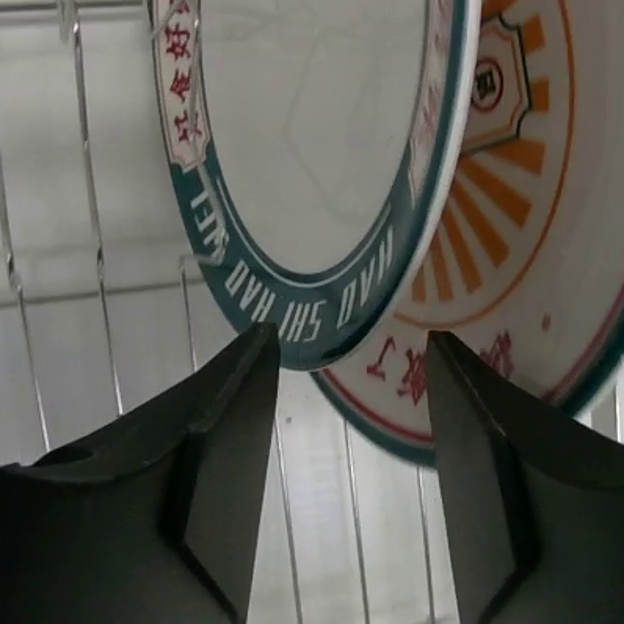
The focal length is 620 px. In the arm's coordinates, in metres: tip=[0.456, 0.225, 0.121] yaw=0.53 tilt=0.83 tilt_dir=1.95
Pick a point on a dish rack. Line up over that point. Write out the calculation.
Dish rack: pixel (29, 298)
Going straight down, the gripper lands at: (339, 334)
Error right in the image ≈ -0.116 m
Error up in the image ≈ 0.001 m
Image right, in the arm's axes = (cos(yaw), sin(yaw)) = (cos(0.53), sin(0.53)) = (0.863, 0.506)
Image up, in the arm's axes = (-sin(yaw), cos(yaw)) = (-0.506, 0.863)
Move = error right × image right + error up × image up = -0.116 × (0.863, 0.506) + 0.001 × (-0.506, 0.863) = (-0.101, -0.058) m
New position = tip + move = (0.456, 0.225) + (-0.101, -0.058) = (0.355, 0.167) m
Length of the move = √((-0.101)² + (-0.058)²) = 0.116 m
Lined up already (within 0.02 m)? 0.116 ≥ 0.02, so no
